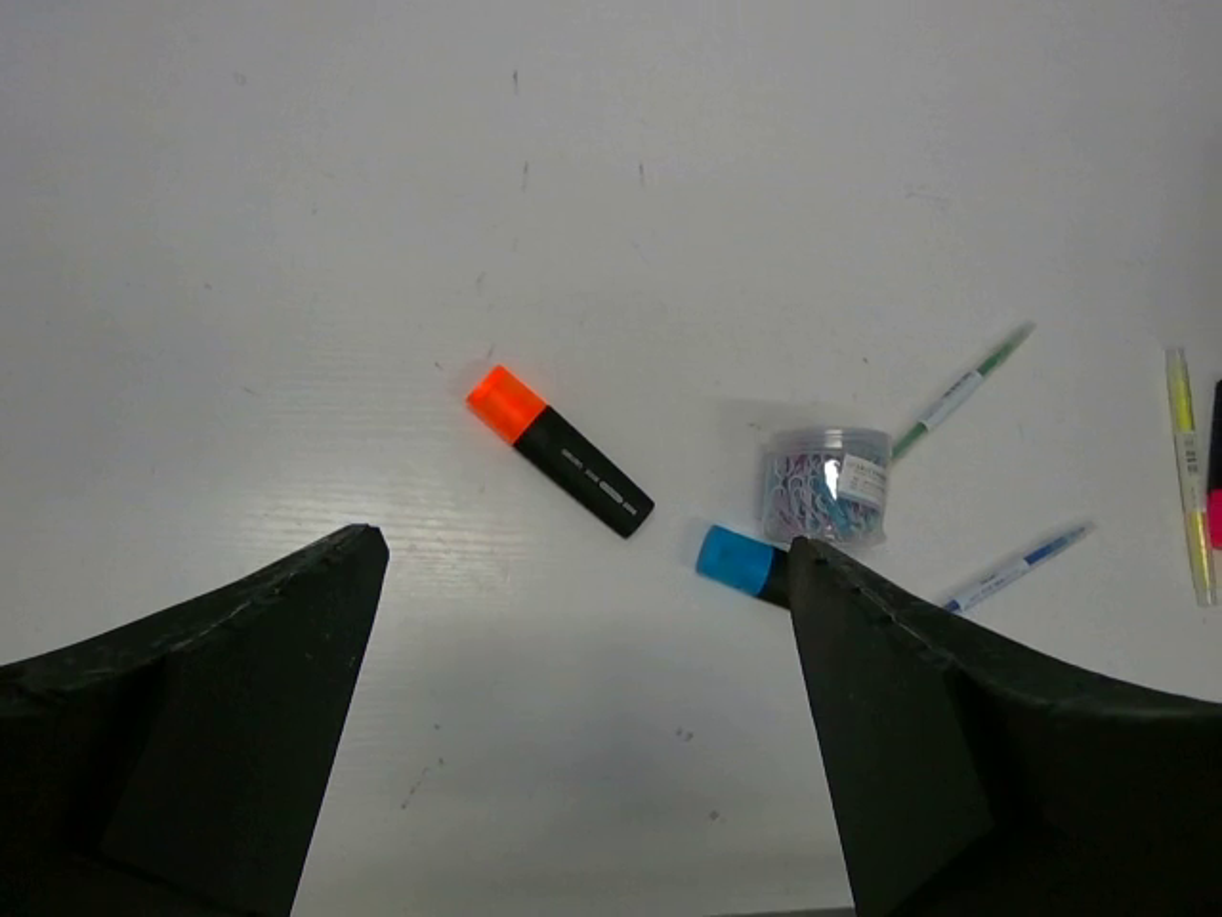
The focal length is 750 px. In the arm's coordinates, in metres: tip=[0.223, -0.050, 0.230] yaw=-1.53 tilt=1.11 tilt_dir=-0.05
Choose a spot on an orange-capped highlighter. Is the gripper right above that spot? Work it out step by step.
Orange-capped highlighter: at (558, 449)
Going straight down, the gripper lands at: (517, 597)
Error right in the image ~ 0.016 m
Error up in the image ~ 0.069 m
Image right, in the arm's axes = (cos(yaw), sin(yaw)) = (cos(-1.53), sin(-1.53)) = (0.041, -0.999)
Image up, in the arm's axes = (-sin(yaw), cos(yaw)) = (0.999, 0.041)
Move = error right * image right + error up * image up = 0.016 * (0.041, -0.999) + 0.069 * (0.999, 0.041) = (0.070, -0.013) m
New position = tip + move = (0.223, -0.050) + (0.070, -0.013) = (0.293, -0.063) m
Distance to move = sqrt(0.070**2 + (-0.013)**2) = 0.071 m
Lined up (within 0.02 m)? 0.071 >= 0.02, so no
